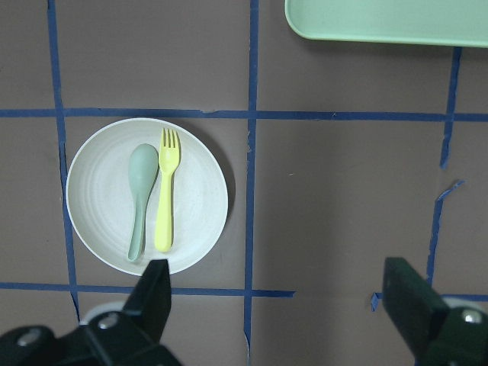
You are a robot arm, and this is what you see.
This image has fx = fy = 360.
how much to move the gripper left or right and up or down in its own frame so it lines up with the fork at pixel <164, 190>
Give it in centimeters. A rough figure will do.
Aligning the claw with the fork at pixel <164, 190> in the gripper frame takes 12 centimeters to the left and 3 centimeters down.
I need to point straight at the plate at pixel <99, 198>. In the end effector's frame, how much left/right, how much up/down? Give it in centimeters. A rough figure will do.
It's 21 centimeters to the left and 4 centimeters down in the gripper's frame.
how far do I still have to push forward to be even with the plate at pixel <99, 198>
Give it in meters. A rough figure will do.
That'd be 0.29 meters.
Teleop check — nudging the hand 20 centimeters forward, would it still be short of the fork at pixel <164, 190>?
yep
